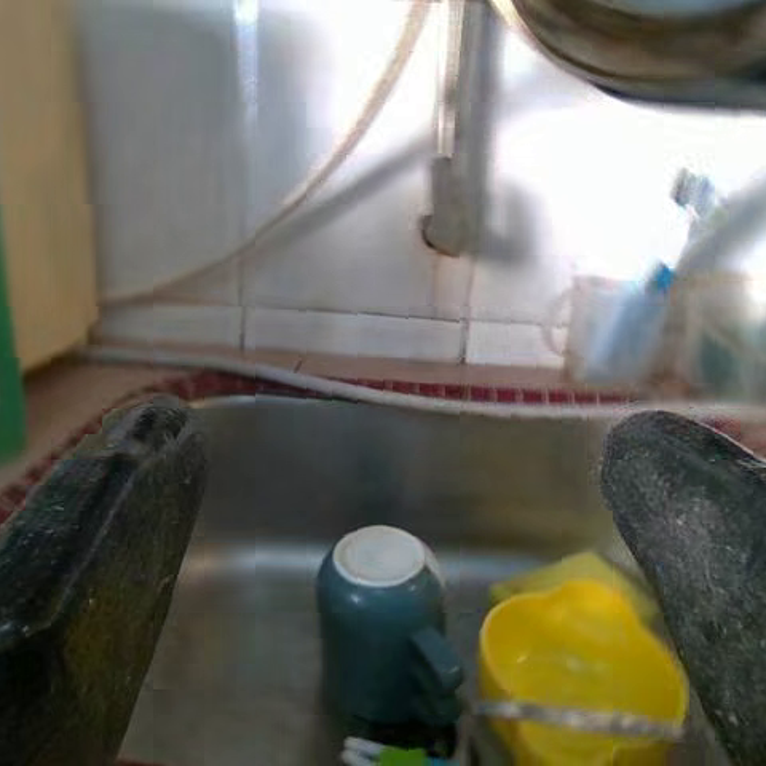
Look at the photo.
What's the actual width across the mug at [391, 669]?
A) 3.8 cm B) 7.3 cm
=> B) 7.3 cm
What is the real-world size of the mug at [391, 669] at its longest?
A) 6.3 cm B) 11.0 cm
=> B) 11.0 cm
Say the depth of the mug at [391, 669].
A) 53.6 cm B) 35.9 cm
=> B) 35.9 cm
